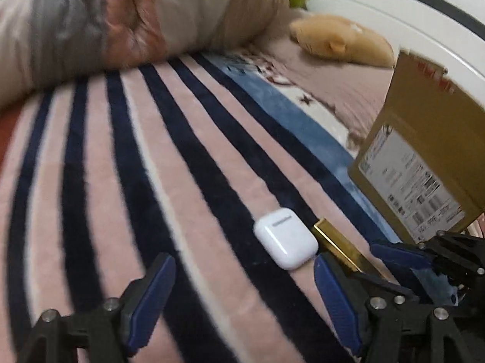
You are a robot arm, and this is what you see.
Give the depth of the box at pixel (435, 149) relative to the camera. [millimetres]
Roughly 164 millimetres.
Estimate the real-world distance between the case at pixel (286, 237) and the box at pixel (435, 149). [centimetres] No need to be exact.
My estimate is 16 centimetres.
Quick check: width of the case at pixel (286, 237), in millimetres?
About 53 millimetres.
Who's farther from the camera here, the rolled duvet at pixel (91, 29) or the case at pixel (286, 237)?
The rolled duvet, I'd say.
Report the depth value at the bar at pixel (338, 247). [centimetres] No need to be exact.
19 centimetres, roughly.
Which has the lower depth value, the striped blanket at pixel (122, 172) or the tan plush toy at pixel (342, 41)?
The striped blanket.
